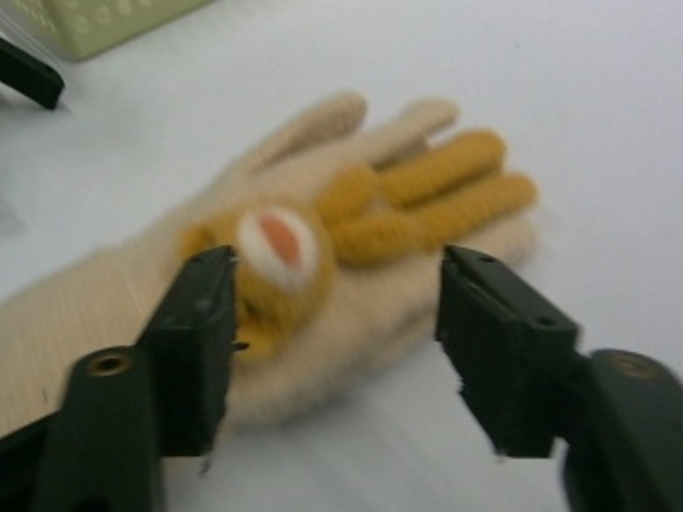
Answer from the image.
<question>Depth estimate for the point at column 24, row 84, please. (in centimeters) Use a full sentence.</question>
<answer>The point at column 24, row 84 is at a depth of 24.1 centimeters.</answer>
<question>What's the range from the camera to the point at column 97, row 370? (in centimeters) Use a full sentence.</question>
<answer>The point at column 97, row 370 has a depth from the camera of 6.6 centimeters.</answer>
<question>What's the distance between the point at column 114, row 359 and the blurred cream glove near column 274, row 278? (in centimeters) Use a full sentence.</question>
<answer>Going straight from the point at column 114, row 359 to the blurred cream glove near column 274, row 278 covers 6.9 centimeters.</answer>
